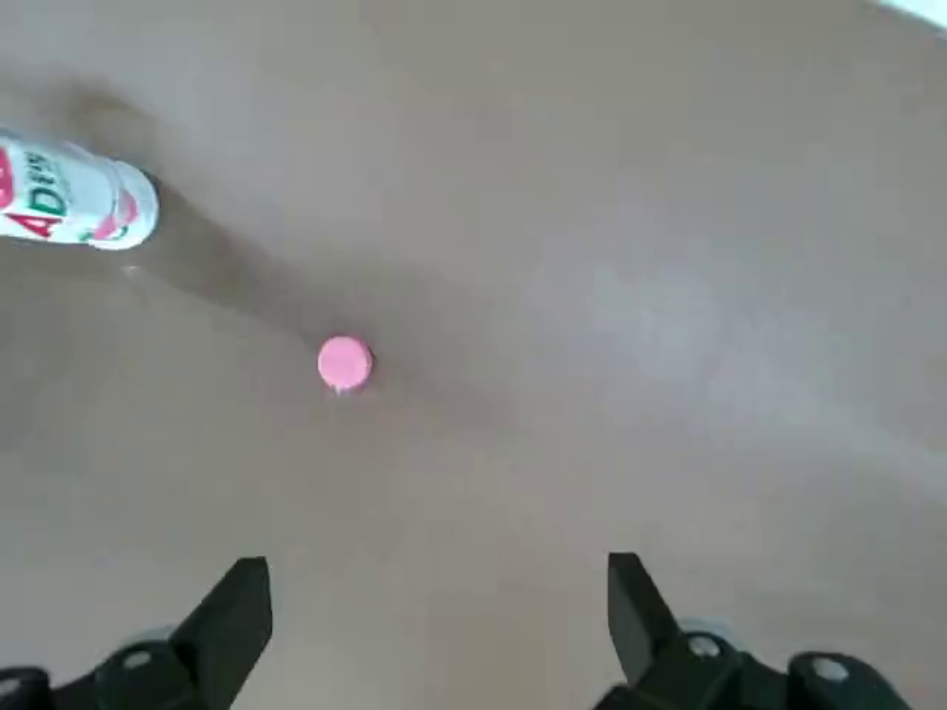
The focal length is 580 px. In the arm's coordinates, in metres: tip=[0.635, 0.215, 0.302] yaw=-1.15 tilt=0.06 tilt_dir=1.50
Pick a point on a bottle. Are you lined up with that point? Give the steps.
Bottle: pixel (64, 195)
Going straight down, the gripper lands at: (486, 396)
Gap right in the picture: about -0.253 m
Gap up in the picture: about 0.140 m
Picture right, in the arm's axes = (cos(yaw), sin(yaw)) = (cos(-1.15), sin(-1.15)) = (0.408, -0.913)
Picture up, in the arm's axes = (-sin(yaw), cos(yaw)) = (0.913, 0.408)
Move = gap right * picture right + gap up * picture up = -0.253 * (0.408, -0.913) + 0.140 * (0.913, 0.408) = (0.025, 0.288) m
New position = tip + move = (0.635, 0.215) + (0.025, 0.288) = (0.660, 0.503) m
Length of the move = sqrt(0.025^2 + 0.288^2) = 0.289 m
Lined up (within 0.02 m)? 0.289 >= 0.02, so no
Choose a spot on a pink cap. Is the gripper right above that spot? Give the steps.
Pink cap: pixel (346, 361)
Going straight down, the gripper lands at: (486, 396)
Gap right in the picture: about -0.104 m
Gap up in the picture: about 0.029 m
Picture right, in the arm's axes = (cos(yaw), sin(yaw)) = (cos(-1.15), sin(-1.15)) = (0.408, -0.913)
Picture up, in the arm's axes = (-sin(yaw), cos(yaw)) = (0.913, 0.408)
Move = gap right * picture right + gap up * picture up = -0.104 * (0.408, -0.913) + 0.029 * (0.913, 0.408) = (-0.016, 0.107) m
New position = tip + move = (0.635, 0.215) + (-0.016, 0.107) = (0.619, 0.322) m
Length of the move = sqrt((-0.016)^2 + 0.107^2) = 0.108 m
Lined up (within 0.02 m)? 0.108 >= 0.02, so no
